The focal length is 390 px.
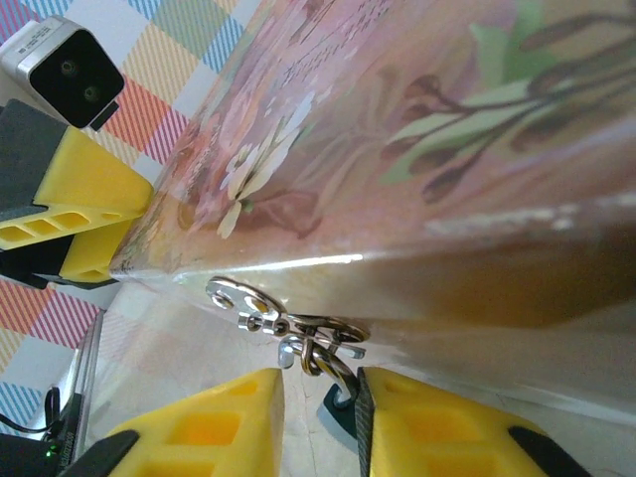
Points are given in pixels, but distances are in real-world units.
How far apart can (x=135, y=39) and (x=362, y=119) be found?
2.185ft

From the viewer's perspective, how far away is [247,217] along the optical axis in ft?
0.215

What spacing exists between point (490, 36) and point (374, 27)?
0.097ft

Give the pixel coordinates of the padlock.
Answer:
(340, 405)

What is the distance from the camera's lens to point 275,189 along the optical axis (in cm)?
6.1

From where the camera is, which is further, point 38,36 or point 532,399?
point 38,36

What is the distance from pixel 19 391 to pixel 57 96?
0.651 m

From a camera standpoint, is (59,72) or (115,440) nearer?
(115,440)

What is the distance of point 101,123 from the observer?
0.233 m

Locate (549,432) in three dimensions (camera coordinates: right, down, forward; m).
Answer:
(0.056, 0.046, 0.092)

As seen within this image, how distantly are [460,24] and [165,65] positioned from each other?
2.189 ft

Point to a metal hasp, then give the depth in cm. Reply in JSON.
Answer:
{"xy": [237, 296], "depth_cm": 7.0}

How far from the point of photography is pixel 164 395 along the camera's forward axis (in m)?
0.276

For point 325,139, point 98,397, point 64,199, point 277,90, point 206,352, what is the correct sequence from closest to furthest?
point 325,139
point 277,90
point 64,199
point 206,352
point 98,397

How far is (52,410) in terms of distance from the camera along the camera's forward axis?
0.460m

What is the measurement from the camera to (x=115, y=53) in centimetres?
57.7

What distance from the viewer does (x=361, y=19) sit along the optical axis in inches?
2.73

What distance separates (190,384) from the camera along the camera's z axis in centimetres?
25.3

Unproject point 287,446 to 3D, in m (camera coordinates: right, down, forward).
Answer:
(-0.010, 0.084, 0.157)
